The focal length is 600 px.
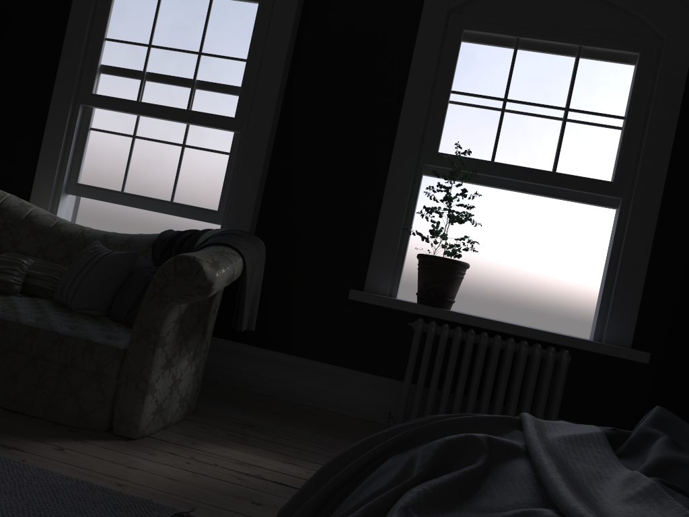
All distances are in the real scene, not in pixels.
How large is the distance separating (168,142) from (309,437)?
257cm

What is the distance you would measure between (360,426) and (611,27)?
10.7ft

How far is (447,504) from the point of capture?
3.65 feet

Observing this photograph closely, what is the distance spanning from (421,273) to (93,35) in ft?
10.6

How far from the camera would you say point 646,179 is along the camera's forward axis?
13.2 ft

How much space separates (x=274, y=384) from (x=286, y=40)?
258 centimetres

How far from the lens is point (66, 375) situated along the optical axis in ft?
9.75

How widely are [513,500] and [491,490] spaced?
0.06 m

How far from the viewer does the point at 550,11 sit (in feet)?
13.8

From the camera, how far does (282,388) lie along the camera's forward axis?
4456mm

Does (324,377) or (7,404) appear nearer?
(7,404)

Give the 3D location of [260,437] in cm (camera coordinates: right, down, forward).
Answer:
(-47, 95, 338)

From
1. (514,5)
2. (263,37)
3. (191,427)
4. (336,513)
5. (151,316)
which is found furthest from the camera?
(263,37)

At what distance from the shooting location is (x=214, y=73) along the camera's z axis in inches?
181

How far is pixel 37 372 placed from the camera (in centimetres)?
301

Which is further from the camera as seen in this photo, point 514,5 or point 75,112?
point 75,112

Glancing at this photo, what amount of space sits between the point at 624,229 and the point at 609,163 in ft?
1.54

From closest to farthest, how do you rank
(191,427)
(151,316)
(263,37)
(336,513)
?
(336,513) → (151,316) → (191,427) → (263,37)

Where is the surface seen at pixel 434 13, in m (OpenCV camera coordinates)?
(0.65, -1.85, 4.29)

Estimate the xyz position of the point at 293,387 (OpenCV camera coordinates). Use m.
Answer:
(-0.38, 0.87, 4.45)

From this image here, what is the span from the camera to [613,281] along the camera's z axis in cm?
406

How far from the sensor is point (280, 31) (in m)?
4.48

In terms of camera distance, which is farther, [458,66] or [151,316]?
[458,66]
